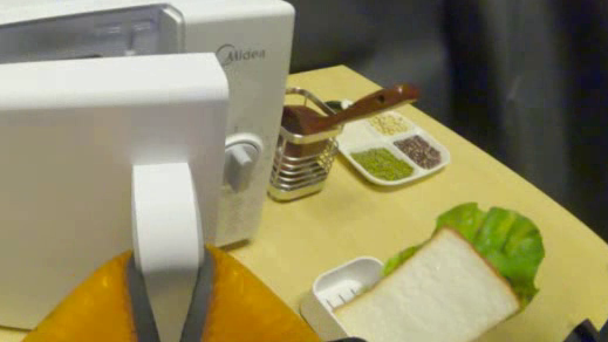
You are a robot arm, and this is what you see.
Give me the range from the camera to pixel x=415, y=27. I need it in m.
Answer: That's 0.873m.
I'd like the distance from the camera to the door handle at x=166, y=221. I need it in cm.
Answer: Close to 11.6cm.
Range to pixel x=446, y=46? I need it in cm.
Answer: Estimated at 94.7cm.
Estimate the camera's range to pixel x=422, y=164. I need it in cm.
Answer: Depth: 56.0cm.
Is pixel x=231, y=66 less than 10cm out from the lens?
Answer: No
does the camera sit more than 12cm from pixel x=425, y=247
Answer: Yes
